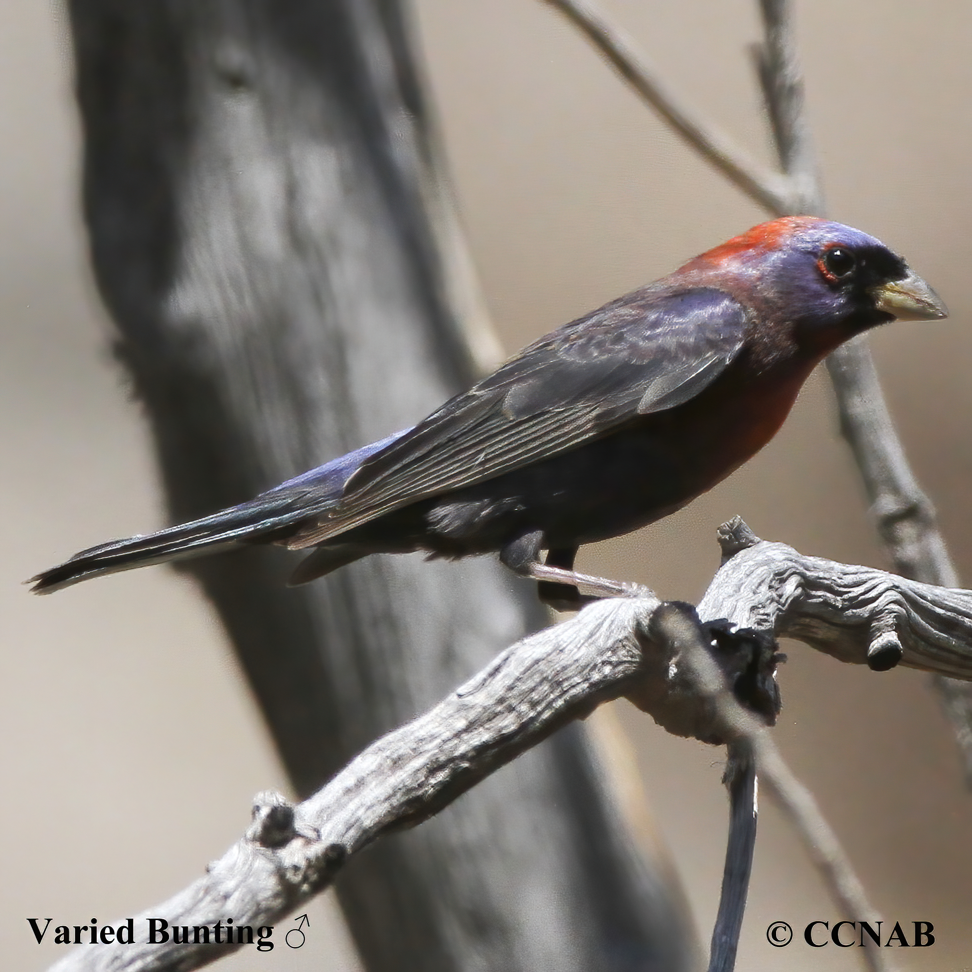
Prompt: Can u tell how long the varied bunting at pixel [584, 421] is
[millimetres] No need to be exact.
Response: about 123 millimeters

Prompt: What depth would a depth sensor at the camera report for the varied bunting at pixel [584, 421] in millimetres? No need to be exact.
Response: about 226 millimeters

